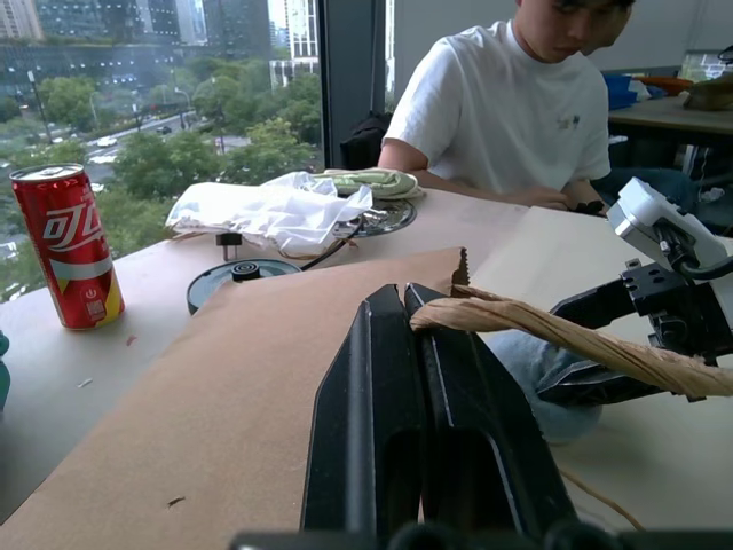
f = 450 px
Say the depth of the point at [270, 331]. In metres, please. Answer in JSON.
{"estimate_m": 0.21}
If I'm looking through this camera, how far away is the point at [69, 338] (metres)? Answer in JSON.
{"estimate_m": 0.40}
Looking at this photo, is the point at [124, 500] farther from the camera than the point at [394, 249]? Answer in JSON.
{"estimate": false}
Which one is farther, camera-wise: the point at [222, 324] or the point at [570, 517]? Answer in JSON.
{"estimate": "point at [222, 324]"}
